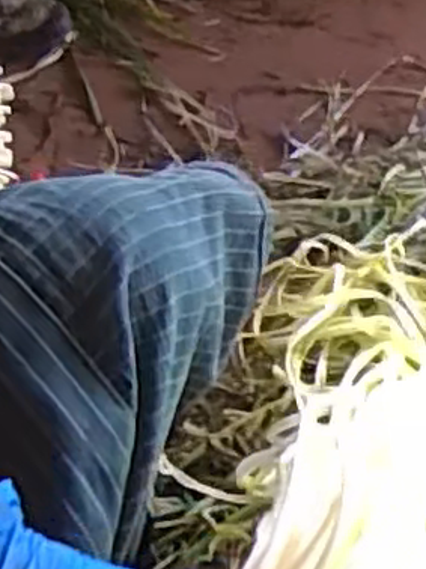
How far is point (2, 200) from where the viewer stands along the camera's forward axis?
1.611 feet

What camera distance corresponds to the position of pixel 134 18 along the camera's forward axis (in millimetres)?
1172

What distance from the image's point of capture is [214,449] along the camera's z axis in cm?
64.3

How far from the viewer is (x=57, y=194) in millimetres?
491

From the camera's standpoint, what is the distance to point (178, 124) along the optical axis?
3.573 ft

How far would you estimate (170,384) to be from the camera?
19.62 inches

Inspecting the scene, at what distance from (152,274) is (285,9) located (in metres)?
0.817

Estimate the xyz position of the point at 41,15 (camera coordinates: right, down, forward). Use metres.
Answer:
(-0.200, -0.311, 1.109)

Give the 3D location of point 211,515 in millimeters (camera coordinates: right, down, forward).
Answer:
(0, 133, 587)

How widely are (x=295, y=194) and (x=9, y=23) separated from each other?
16.17 inches

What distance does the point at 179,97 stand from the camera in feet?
3.595

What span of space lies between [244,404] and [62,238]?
0.248 m

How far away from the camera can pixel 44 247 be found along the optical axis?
1.550ft

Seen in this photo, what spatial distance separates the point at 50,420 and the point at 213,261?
12.7 cm

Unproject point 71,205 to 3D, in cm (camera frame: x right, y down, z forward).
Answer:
(-7.0, -4.0, 48.6)

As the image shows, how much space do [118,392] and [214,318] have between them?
0.315 feet

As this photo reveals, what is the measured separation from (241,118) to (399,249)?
16.27 inches

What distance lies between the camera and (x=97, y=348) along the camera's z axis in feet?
1.526
